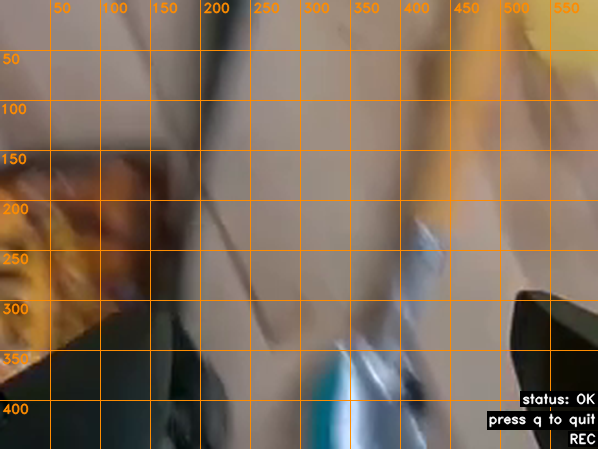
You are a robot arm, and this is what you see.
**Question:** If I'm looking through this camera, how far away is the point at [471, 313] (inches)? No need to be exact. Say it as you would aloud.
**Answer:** Nine inches.

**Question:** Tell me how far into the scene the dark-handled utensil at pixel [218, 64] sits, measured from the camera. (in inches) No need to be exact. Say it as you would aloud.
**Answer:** Eight inches.

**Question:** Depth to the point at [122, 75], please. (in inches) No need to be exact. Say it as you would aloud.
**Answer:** Eight inches.

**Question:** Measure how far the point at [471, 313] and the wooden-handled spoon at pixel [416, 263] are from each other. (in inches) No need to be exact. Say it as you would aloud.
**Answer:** One inch.

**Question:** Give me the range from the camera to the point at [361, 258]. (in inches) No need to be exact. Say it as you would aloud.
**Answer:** Nine inches.

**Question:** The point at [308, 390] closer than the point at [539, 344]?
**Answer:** No.

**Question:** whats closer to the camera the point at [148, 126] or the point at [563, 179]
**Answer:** The point at [148, 126].

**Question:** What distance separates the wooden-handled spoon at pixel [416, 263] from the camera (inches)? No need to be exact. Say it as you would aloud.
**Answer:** Nine inches.

